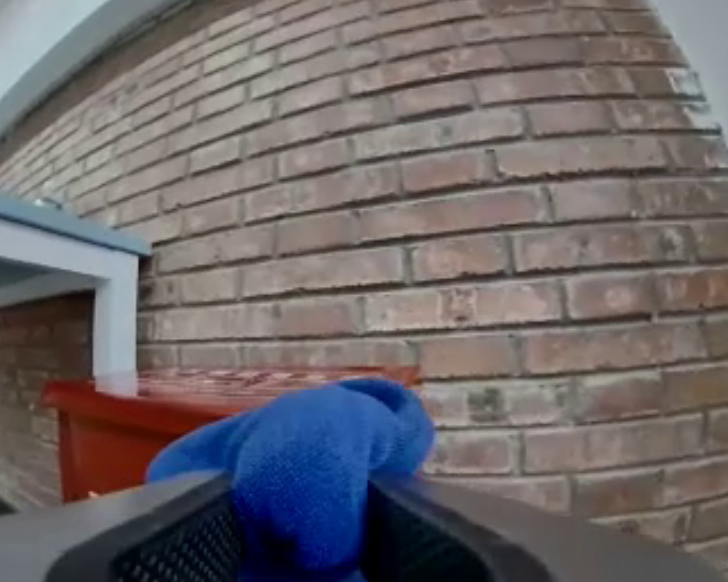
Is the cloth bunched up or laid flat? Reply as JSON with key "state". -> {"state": "bunched up"}
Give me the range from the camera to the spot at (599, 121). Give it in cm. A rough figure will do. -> 41
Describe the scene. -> A gripper holds a bunched-up blue cloth in front of a weathered brick wall. Behind the cloth is a red container, and a white-framed table with a grey-blue top stands to the left.
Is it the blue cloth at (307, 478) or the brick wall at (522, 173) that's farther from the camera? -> brick wall
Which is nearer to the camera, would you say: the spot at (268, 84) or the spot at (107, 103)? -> spot at (268, 84)
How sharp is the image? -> Slightly soft and blurry
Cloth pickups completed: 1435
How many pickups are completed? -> 1435 pickups
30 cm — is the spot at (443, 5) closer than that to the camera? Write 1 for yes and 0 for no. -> 0
